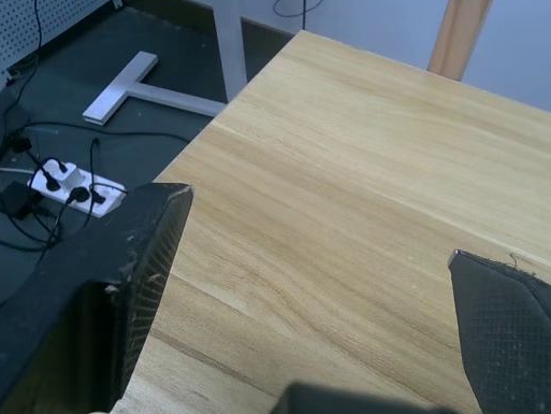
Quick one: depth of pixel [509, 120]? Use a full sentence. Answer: From the lens, pixel [509, 120] is about 220 mm away.
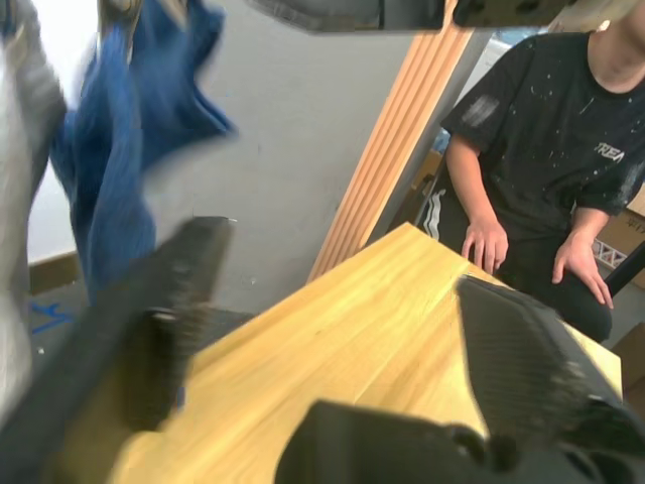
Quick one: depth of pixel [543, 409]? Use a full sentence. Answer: From the lens, pixel [543, 409] is about 73 mm away.
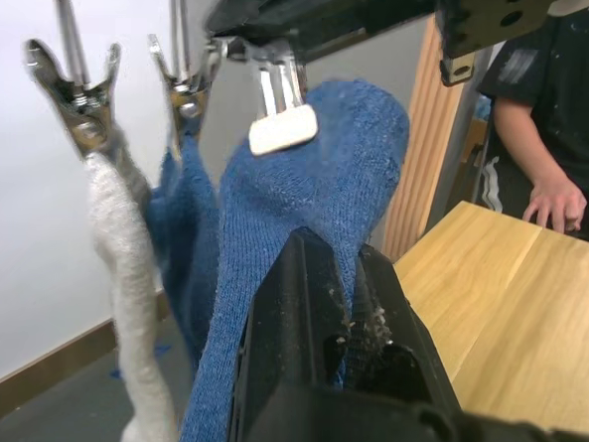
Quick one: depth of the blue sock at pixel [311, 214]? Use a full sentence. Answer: From the lens, the blue sock at pixel [311, 214] is about 98 mm away.
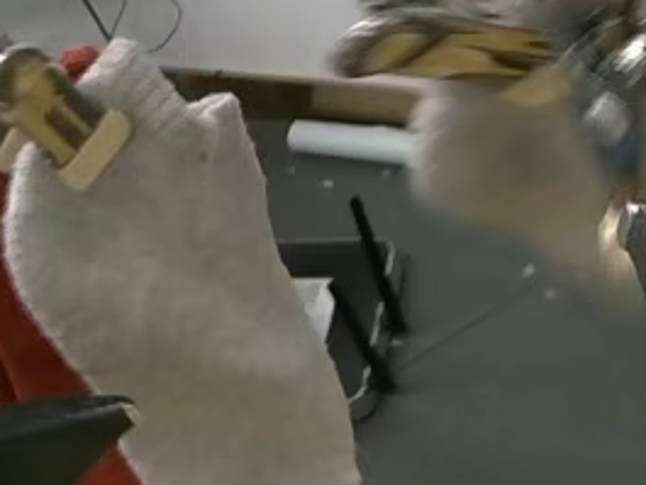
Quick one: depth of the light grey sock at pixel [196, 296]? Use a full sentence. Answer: From the lens, the light grey sock at pixel [196, 296] is about 269 mm away.
